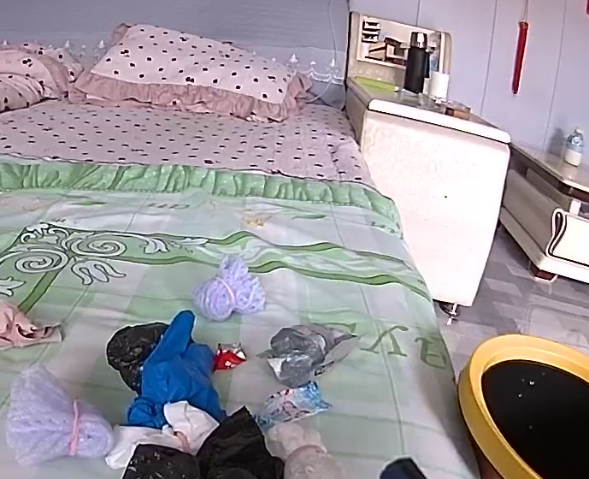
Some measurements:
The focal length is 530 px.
Operator: Determine whether the spot at x=178, y=110 is positioned farther from the camera than the spot at x=282, y=227. Answer yes or no.
Robot: yes
Operator: Judging from the image, how far is the spot at x=240, y=11 from the spot at x=535, y=18, in centimeters? Round it.
Robot: 151
Operator: Camera-to-spot at x=574, y=243 range, in centimeters? Round it.
Robot: 207
Operator: Find the distance between the spot at x=408, y=221 and the spot at x=576, y=369. [centimeters] Round it.
Robot: 103
Operator: How much distance separates the camera from the spot at x=535, y=18, in centimeters? Round it.
Robot: 237
Operator: camera to the spot at x=576, y=369 longer than camera to the spot at x=240, y=11? Answer yes or no.
Robot: no
Operator: What depth would a depth sensor at the camera report for the spot at x=408, y=221, in centimeters? Round it.
Robot: 156
